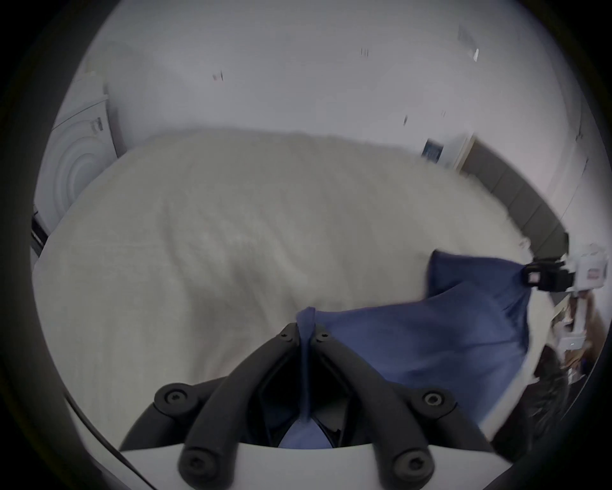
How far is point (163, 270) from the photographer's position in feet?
0.646

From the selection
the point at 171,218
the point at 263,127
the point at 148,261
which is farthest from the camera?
the point at 263,127

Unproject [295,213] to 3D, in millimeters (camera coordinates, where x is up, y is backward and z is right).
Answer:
(57, -313, -20)

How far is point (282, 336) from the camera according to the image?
0.295 ft

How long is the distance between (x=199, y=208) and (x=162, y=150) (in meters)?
0.462

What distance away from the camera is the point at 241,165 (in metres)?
0.409

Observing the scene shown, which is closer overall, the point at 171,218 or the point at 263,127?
the point at 171,218

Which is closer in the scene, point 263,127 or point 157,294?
point 157,294

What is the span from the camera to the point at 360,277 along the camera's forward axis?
25.0 cm

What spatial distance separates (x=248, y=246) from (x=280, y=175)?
0.219 m

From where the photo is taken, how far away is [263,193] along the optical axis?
13.36 inches

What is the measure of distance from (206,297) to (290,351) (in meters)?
0.162

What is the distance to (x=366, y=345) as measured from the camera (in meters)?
0.165

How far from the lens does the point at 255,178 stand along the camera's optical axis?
0.371 metres

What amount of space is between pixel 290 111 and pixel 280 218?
0.718 meters

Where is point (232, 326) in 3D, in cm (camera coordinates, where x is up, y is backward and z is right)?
(-9.0, -17.8, -8.2)

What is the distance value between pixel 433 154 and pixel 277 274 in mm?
1328

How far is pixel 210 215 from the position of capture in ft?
0.904

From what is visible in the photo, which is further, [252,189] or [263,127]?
[263,127]

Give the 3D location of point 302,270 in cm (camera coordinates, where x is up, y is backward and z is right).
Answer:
(-3.3, -24.2, -0.6)

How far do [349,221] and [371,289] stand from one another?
0.138 metres

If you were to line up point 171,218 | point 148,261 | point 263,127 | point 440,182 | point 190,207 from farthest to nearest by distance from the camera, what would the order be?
point 263,127 → point 440,182 → point 190,207 → point 171,218 → point 148,261

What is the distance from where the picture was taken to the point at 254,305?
199 millimetres
